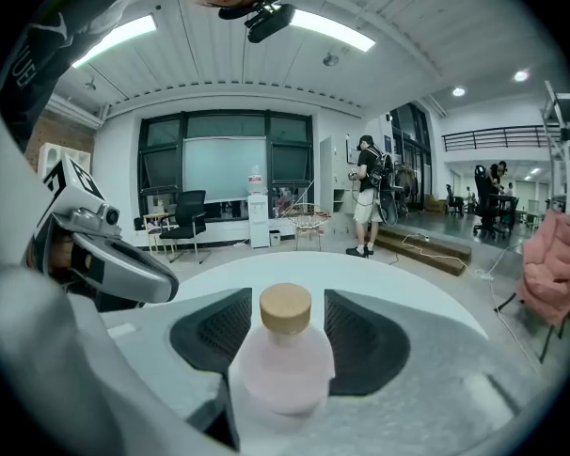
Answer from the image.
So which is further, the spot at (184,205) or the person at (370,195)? The spot at (184,205).
